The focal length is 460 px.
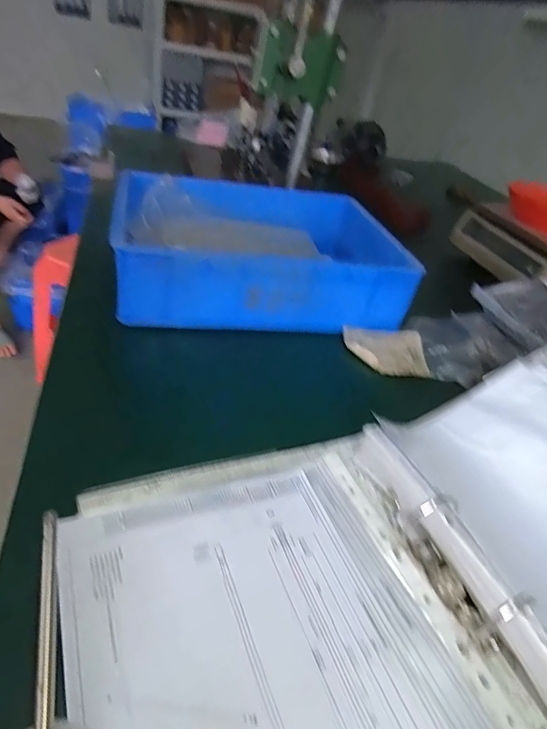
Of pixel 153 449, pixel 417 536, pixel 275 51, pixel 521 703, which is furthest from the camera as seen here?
pixel 275 51

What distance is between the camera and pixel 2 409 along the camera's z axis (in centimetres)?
134.1

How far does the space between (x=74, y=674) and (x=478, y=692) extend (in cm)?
25.6

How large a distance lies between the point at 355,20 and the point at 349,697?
1.426 m

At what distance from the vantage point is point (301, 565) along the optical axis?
1.184ft

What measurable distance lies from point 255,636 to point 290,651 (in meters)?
0.025

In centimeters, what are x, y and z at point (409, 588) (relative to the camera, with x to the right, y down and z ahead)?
(10.4, 17.2, 35.6)

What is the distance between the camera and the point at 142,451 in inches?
23.62

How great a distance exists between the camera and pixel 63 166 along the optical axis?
71.90 inches

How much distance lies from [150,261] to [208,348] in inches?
5.55

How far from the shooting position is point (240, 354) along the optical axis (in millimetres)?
627

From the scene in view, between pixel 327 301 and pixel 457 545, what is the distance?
0.359 meters

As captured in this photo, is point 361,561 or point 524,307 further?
point 524,307

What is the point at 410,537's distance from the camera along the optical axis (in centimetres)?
40.2

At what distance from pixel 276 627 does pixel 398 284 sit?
1.510 feet

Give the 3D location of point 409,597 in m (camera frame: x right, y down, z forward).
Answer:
(0.102, 0.176, 0.351)

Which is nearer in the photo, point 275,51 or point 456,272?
point 275,51

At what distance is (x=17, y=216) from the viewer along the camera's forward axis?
4.774 ft

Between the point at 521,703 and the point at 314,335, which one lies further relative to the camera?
the point at 314,335

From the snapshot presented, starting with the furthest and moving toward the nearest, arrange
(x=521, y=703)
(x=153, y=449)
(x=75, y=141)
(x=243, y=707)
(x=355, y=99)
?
(x=75, y=141)
(x=355, y=99)
(x=153, y=449)
(x=521, y=703)
(x=243, y=707)

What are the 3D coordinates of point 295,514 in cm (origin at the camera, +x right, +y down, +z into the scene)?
(1.9, 12.8, 39.7)

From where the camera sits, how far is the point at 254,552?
1.188ft

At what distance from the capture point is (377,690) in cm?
29.8
